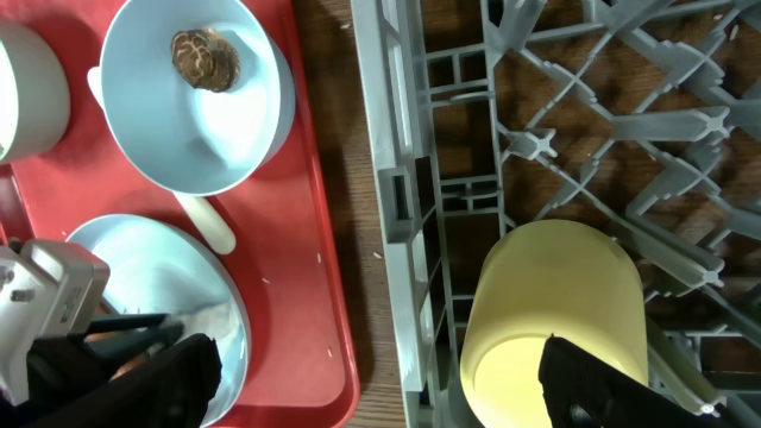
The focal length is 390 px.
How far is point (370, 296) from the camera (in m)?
0.270
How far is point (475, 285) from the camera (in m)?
0.242
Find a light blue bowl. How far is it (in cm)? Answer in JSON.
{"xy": [196, 136], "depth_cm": 26.7}
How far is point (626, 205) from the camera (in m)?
0.215
